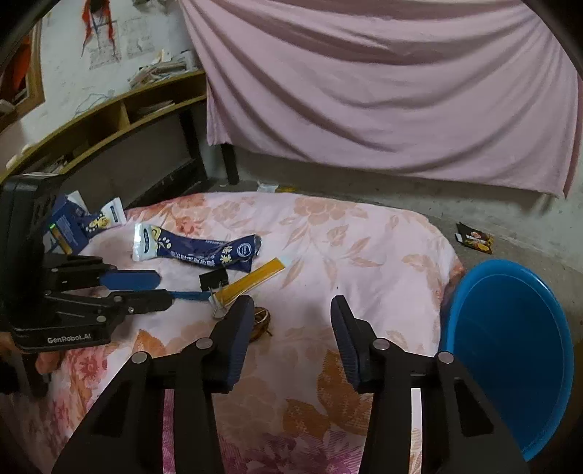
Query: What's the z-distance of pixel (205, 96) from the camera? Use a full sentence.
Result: The depth of pixel (205, 96) is 86.0 centimeters.
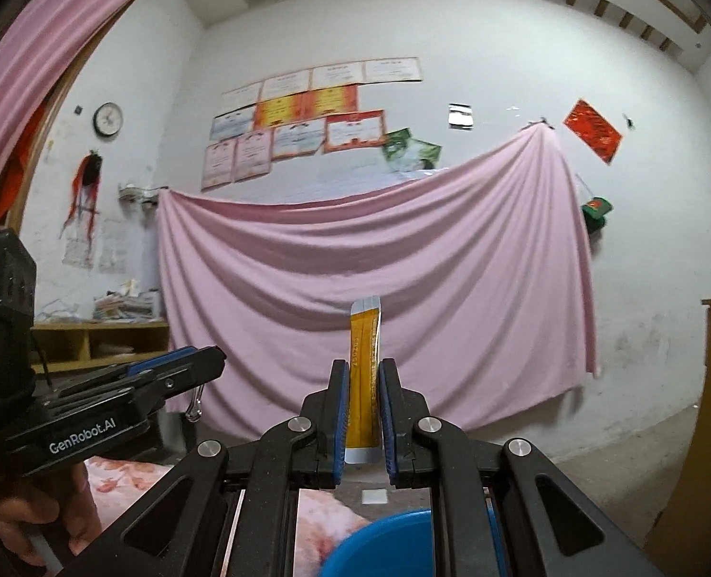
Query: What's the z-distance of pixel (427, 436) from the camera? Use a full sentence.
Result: The depth of pixel (427, 436) is 7.3 centimeters.
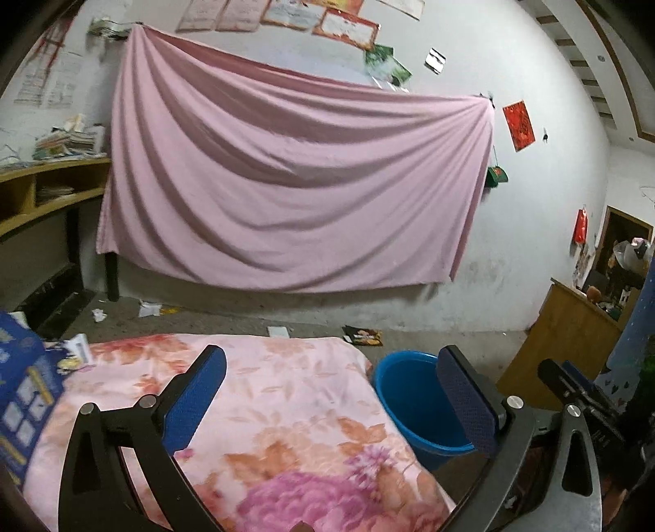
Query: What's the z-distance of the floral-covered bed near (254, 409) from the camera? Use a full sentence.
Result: The depth of the floral-covered bed near (254, 409) is 26.2 centimeters.
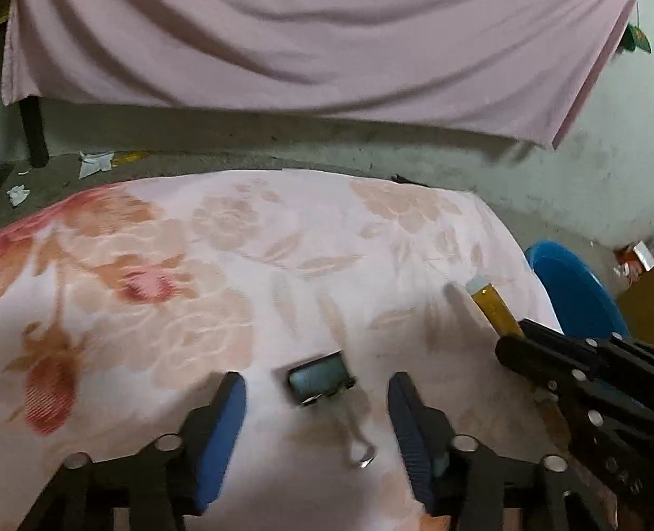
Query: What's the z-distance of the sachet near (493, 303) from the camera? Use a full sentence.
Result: The depth of the sachet near (493, 303) is 15.7 centimeters.
